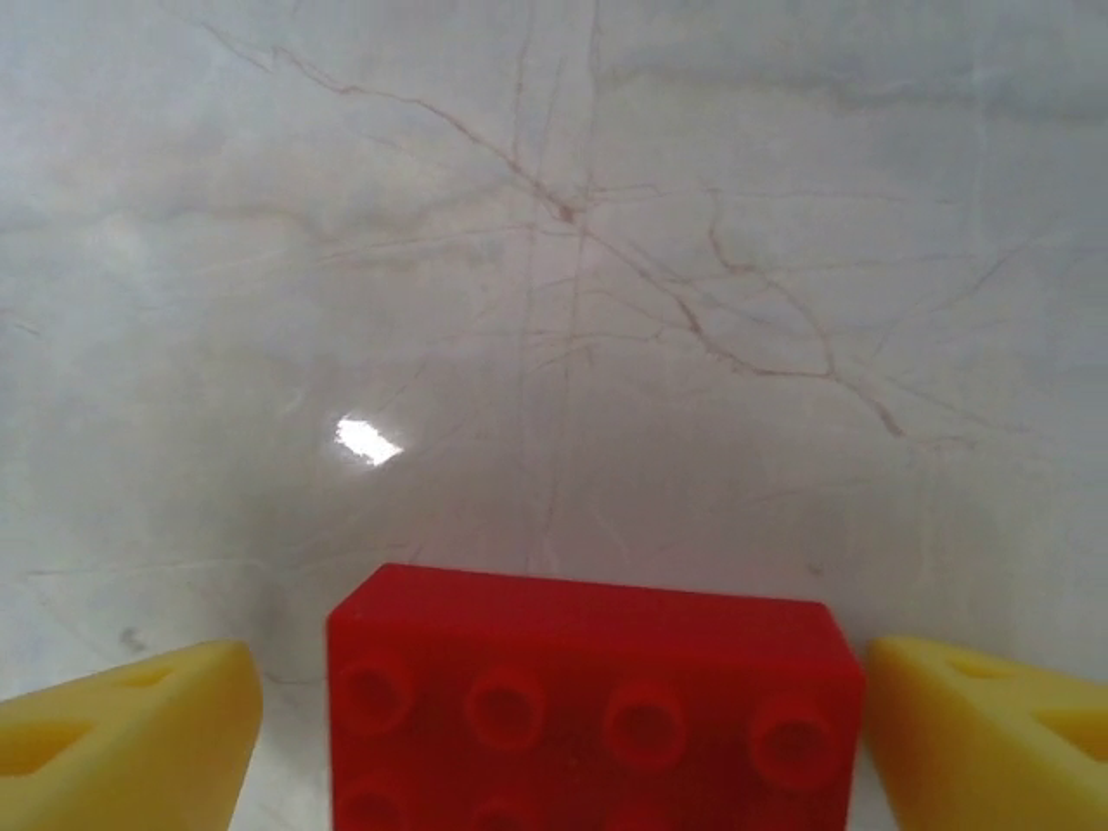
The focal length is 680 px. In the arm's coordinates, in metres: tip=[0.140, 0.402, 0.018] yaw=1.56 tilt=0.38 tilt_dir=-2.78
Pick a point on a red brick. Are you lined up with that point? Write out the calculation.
Red brick: pixel (594, 693)
Spot straight below the gripper: (556, 674)
Offset right in the image: about 0.006 m
Offset up in the image: about 0.004 m
Image right, in the arm's axes = (cos(yaw), sin(yaw)) = (cos(1.56), sin(1.56)) = (0.011, 1.000)
Image up, in the arm's axes = (-sin(yaw), cos(yaw)) = (-1.000, 0.011)
Move = offset right * image right + offset up * image up = 0.006 * (0.011, 1.000) + 0.004 * (-1.000, 0.011) = (-0.004, 0.006) m
Target = tip + move = (0.140, 0.402) + (-0.004, 0.006) = (0.136, 0.408) m
Distance to move = sqrt((-0.004)^2 + 0.006^2) = 0.007 m
Lined up (within 0.02 m)? 0.007 < 0.02, so yes
